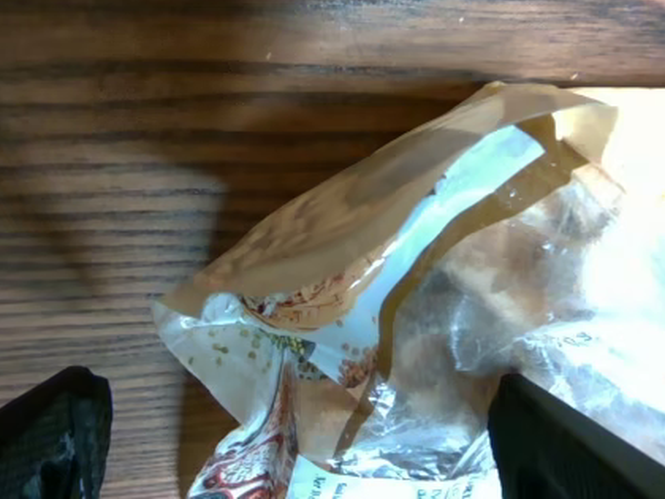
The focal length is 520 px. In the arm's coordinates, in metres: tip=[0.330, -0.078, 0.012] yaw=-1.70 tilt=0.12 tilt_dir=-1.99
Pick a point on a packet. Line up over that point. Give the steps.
Packet: at (556, 239)
Where the gripper would land: (291, 396)
Offset right in the picture: about 0.048 m
Offset up in the picture: about 0.028 m
Picture right, in the arm's axes = (cos(yaw), sin(yaw)) = (cos(-1.70), sin(-1.70)) = (-0.129, -0.992)
Picture up, in the arm's axes = (-sin(yaw), cos(yaw)) = (0.992, -0.129)
Move = offset right * picture right + offset up * picture up = 0.048 * (-0.129, -0.992) + 0.028 * (0.992, -0.129) = (0.022, -0.051) m
Goal = tip + move = (0.330, -0.078) + (0.022, -0.051) = (0.352, -0.129) m
Distance to move = sqrt(0.022^2 + (-0.051)^2) = 0.056 m
Lined up before moving (within 0.02 m)? 0.056 >= 0.02, so no
